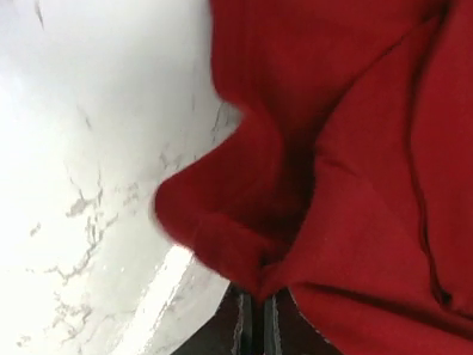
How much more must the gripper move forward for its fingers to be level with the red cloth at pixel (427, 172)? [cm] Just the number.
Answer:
11.6
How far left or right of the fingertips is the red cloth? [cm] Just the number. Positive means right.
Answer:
9.6
